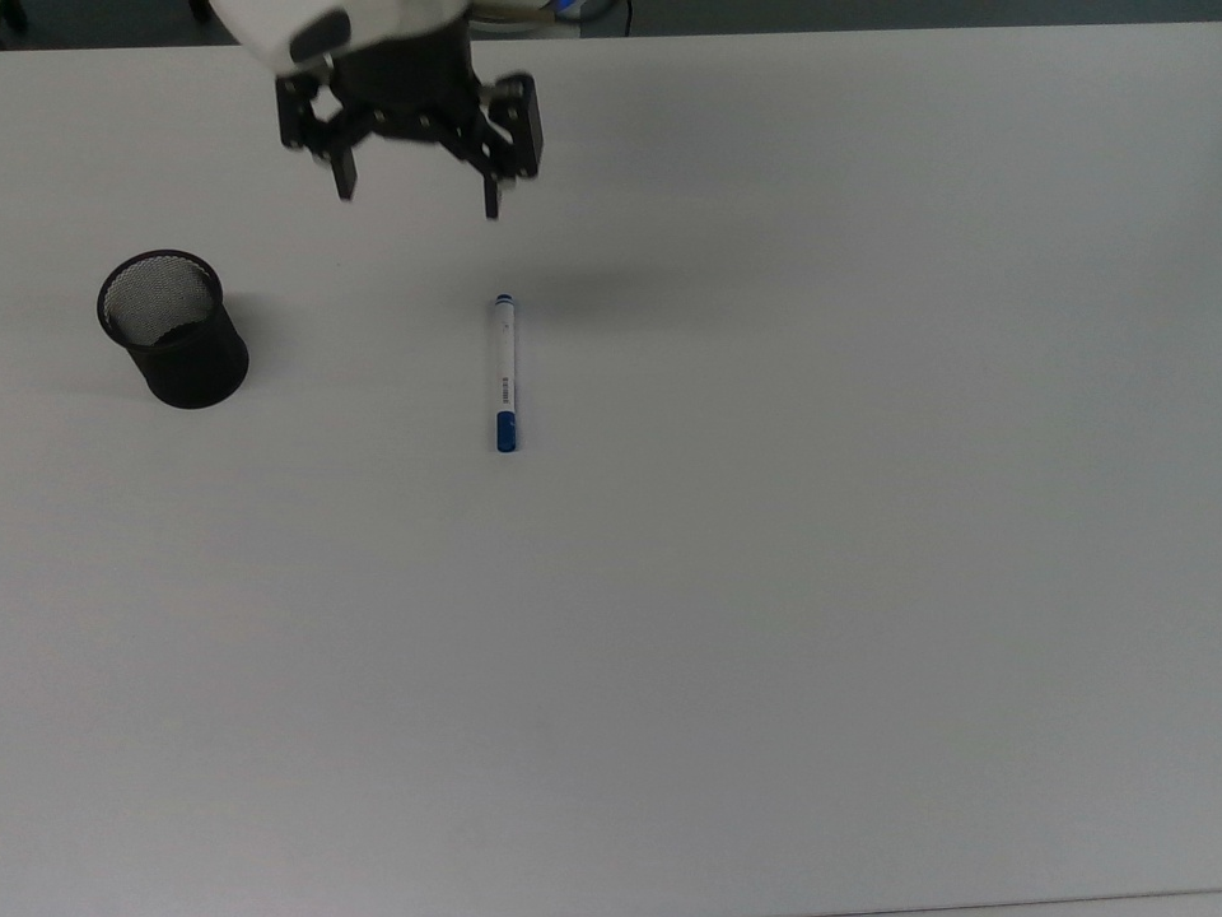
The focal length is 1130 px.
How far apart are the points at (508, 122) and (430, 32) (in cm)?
8.0
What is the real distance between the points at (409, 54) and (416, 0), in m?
0.04
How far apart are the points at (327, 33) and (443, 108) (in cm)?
11.0
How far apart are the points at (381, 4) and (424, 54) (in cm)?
4.8
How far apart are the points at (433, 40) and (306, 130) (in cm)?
13.2
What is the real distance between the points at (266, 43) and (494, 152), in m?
0.18
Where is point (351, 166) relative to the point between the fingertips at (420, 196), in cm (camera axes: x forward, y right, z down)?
-0.9, -4.1, -1.7
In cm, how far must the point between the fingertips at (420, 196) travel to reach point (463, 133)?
6.8
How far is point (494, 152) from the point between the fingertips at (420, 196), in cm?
6.9
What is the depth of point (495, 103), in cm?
63.0
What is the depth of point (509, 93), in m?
0.62
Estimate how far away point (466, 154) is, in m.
0.65
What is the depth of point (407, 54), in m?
0.57
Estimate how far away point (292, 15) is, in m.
0.51
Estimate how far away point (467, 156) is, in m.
0.65
